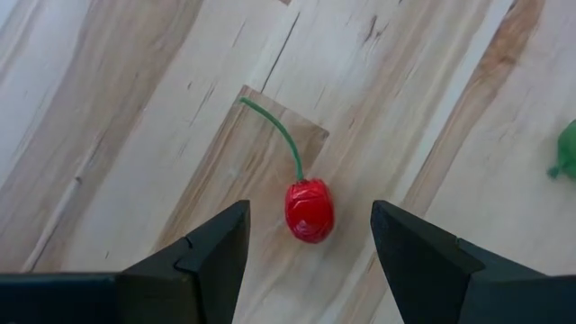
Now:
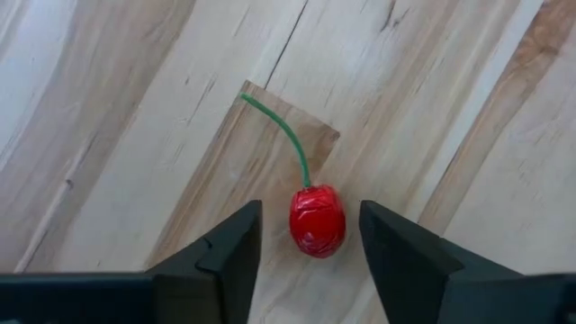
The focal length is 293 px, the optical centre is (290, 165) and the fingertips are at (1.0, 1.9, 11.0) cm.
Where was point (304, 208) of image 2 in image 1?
[298, 198]
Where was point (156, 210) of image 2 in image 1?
[161, 202]
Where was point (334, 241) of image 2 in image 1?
[325, 227]
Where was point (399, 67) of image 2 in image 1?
[380, 73]
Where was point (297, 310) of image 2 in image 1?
[291, 295]
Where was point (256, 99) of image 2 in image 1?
[254, 102]
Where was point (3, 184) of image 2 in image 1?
[15, 181]
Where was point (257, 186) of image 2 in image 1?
[255, 181]
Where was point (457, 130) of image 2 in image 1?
[432, 130]
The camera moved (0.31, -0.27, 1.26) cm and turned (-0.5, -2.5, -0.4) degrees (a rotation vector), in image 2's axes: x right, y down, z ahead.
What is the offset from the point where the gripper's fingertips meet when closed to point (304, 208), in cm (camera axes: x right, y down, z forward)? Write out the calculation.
In image 1: (298, 198)
Lens distortion: small, but there's too little parallax to triangulate reliably
Depth by eye ≈ 10.8 cm
Right of the camera = (x − centre x) × depth / focal length = (304 − 290) × 10.8 / 293 = 0.5 cm
Down from the camera = (y − centre y) × depth / focal length = (208 − 165) × 10.8 / 293 = 1.6 cm
Offset = (right, down, depth) − fingertips = (0.5, 1.6, 10.8) − (1.0, 1.9, 11.0) = (-0.5, -0.3, -0.2) cm
Between the fingers? yes
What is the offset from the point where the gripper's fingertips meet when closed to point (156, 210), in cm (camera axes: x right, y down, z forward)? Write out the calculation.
In image 1: (161, 202)
Lens distortion: small
Corrected for the turn = (161, 202) rotated by (0.5, 2.5, 0.4) degrees = (176, 198)
Parallax in x = 176 − 156 = 20 px
Pixels from centre = 176 − 290 = -114 px
Depth = (focal length × move right − pixels from centre × move ahead) / parallax = (293 × 0.31 − (-114) × 1.26) / 20 = (90.83 − (-143.64)) / 20 = 234.47 / 20 = 11.7 cm
Right of the camera = (x − centre x) × depth / focal length = (156 − 290) × 11.7 / 293 = -5.4 cm
Down from the camera = (y − centre y) × depth / focal length = (210 − 165) × 11.7 / 293 = 1.8 cm
Offset = (right, down, depth) − fingertips = (-5.4, 1.8, 11.7) − (1.0, 1.9, 11.0) = (-6.4, -0.1, 0.7) cm
Between the fingers? no
